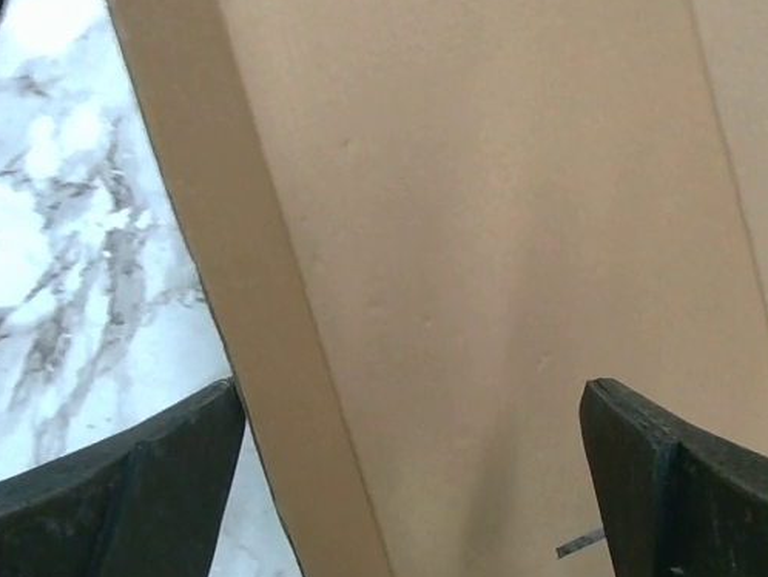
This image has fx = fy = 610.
The side of the gripper that the cardboard at column 448, row 165 is on is the right.
In the pointing direction, the distance still to close between the jaws and the cardboard at column 448, row 165 is 11cm.
